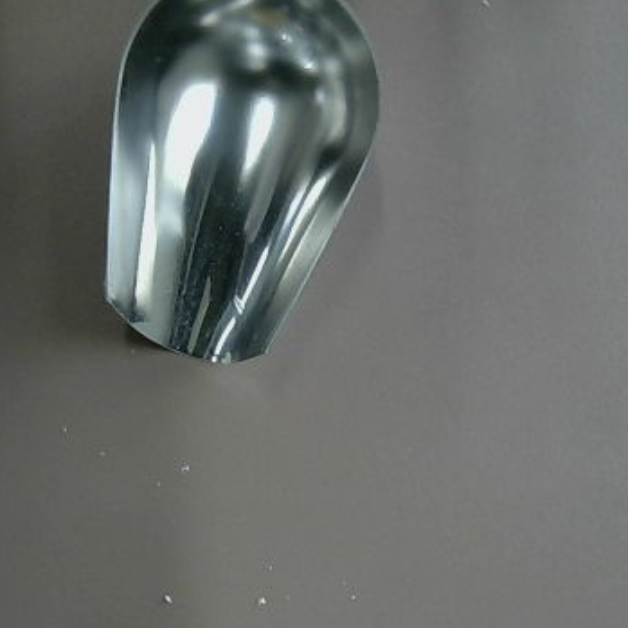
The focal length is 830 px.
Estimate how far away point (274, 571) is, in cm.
34.8
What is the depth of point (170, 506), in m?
0.348
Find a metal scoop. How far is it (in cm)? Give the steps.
Position in the image: (251, 94)
Edge pixels: (113, 147), (356, 177)
Span in the image = √((356 − 113)² + (177 − 147)²) = 245 px
Physical span ≈ 9.2 cm
Depth = focal length × physical span ÷ span in the image = 830 × 9.2 ÷ 245 = 31.2 cm
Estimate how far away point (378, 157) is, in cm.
34.1
